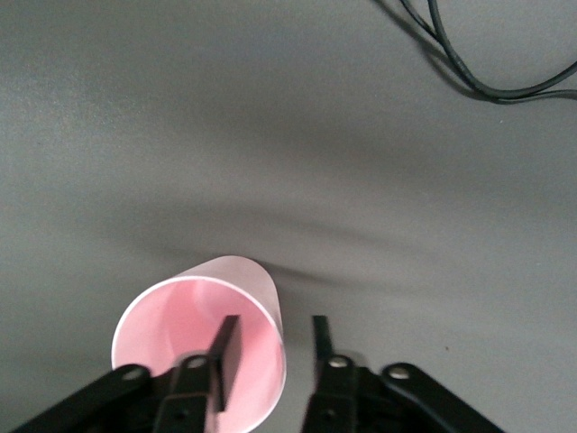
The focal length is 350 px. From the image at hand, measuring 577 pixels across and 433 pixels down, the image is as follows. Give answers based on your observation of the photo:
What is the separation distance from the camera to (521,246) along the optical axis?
227 millimetres

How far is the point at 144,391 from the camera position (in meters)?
0.11

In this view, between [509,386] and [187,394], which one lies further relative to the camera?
[509,386]

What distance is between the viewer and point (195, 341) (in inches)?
7.93

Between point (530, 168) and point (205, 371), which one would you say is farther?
point (530, 168)

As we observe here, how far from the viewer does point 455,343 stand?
23.4 cm

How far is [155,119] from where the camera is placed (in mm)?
221

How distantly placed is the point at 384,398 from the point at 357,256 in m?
0.13

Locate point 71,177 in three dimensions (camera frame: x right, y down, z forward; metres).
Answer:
(-0.143, -0.026, 0.225)

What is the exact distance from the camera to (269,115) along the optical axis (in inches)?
8.65

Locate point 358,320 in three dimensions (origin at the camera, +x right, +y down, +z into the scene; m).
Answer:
(0.045, 0.069, 0.233)

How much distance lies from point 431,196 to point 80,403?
0.21 m

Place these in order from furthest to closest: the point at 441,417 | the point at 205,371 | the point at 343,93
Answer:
the point at 343,93, the point at 205,371, the point at 441,417

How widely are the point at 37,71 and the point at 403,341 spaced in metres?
0.29

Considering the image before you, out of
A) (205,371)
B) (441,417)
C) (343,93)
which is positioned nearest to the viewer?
(441,417)

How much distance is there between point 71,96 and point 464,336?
0.987 feet

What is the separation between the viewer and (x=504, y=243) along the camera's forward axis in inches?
8.91

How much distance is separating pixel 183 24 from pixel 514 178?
0.756ft

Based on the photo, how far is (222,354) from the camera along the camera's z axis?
131 mm

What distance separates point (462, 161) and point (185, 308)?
0.636ft

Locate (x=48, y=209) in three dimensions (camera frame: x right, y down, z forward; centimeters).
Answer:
(-16.0, -0.5, 22.8)

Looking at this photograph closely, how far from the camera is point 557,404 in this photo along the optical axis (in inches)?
9.36

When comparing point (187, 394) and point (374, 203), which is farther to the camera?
point (374, 203)
